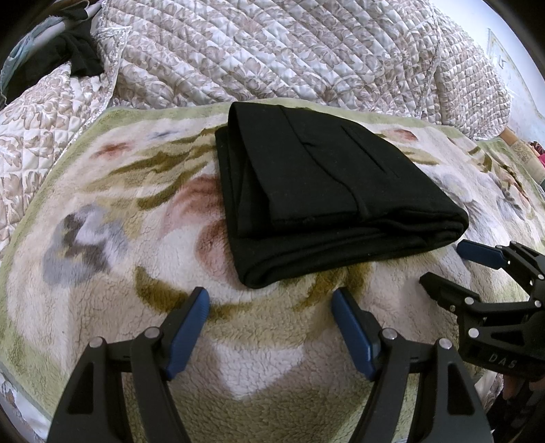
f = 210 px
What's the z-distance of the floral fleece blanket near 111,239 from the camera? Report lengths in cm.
roughly 12.7 cm
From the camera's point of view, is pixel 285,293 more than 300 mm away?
no
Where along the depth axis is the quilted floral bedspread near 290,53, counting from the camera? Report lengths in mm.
roughly 335 mm
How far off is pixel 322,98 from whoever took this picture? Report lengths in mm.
roughly 396 mm
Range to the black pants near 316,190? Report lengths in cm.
roughly 12.2 cm
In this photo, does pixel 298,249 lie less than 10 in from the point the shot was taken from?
yes
